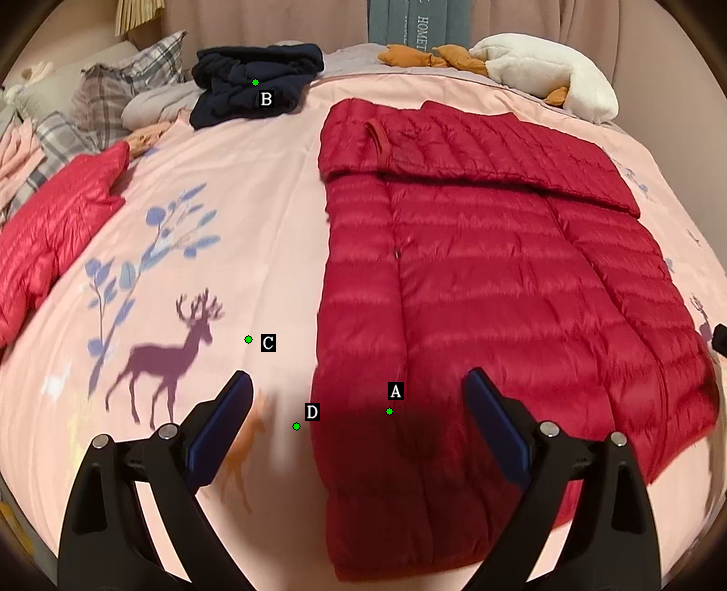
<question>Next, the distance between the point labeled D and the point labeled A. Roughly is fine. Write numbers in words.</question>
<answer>five centimetres</answer>
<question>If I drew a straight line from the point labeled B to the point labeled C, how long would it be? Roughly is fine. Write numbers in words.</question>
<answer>fifty-three centimetres</answer>
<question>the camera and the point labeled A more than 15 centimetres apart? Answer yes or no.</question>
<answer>no</answer>
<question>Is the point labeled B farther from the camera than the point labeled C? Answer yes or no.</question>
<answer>yes</answer>
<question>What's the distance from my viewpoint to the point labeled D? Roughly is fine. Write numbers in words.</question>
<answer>thirteen centimetres</answer>
